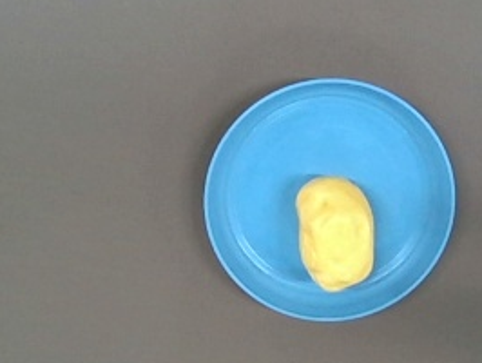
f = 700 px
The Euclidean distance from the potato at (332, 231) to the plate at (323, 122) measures 3.4 in.
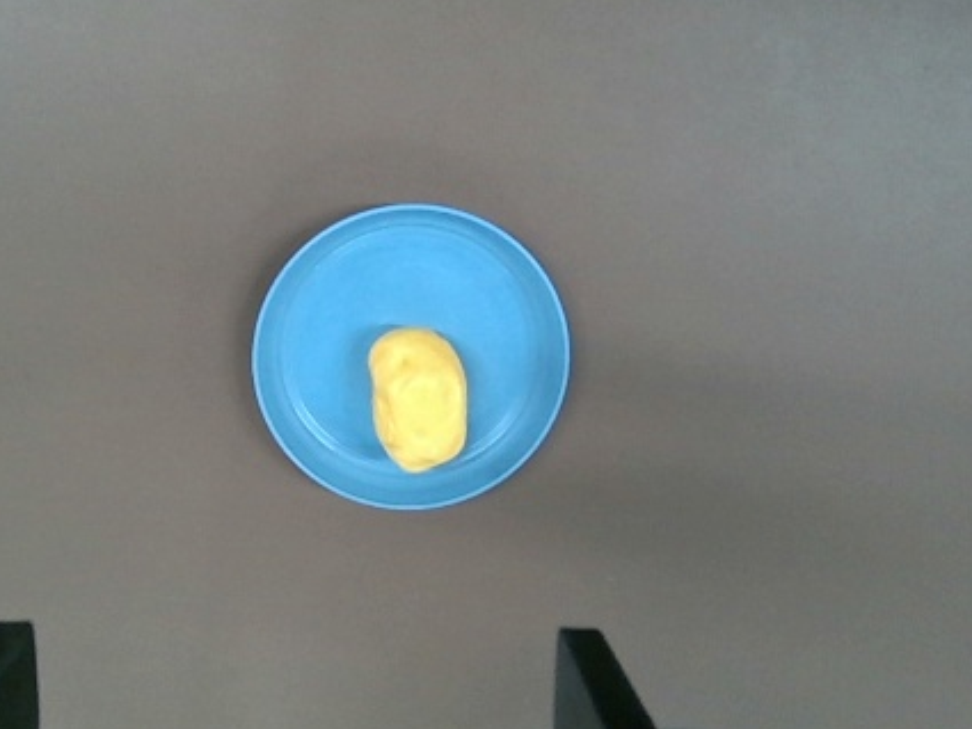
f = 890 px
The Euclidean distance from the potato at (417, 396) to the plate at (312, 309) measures 3.4 in.
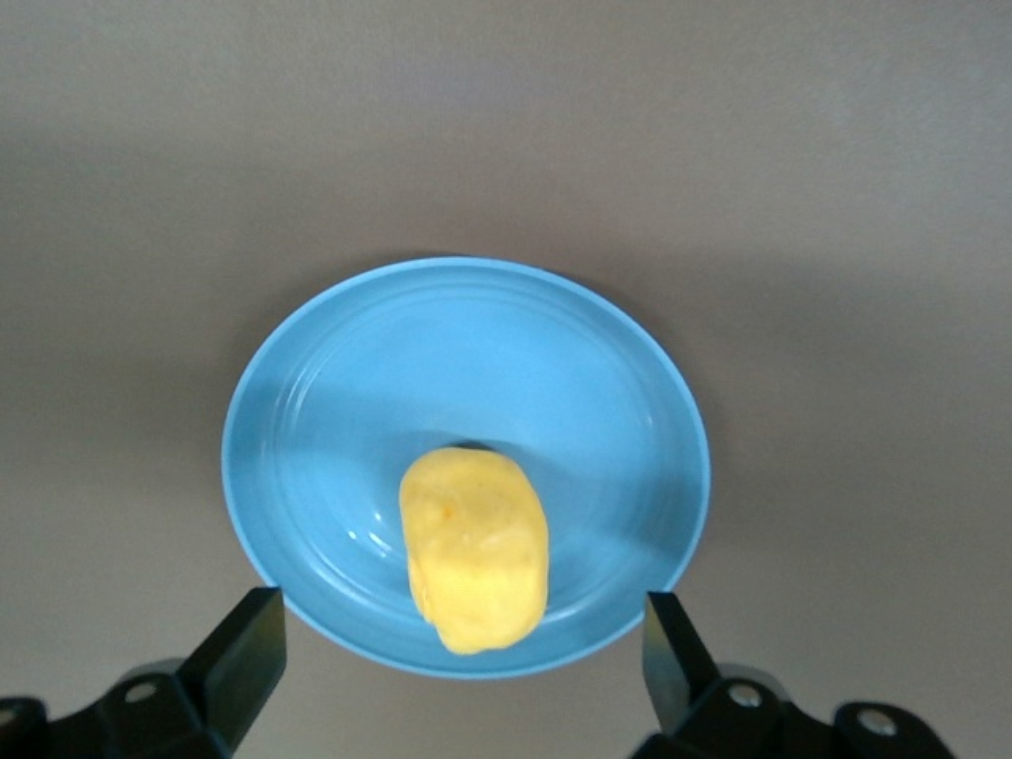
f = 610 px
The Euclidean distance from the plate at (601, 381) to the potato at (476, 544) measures 3.2 in.
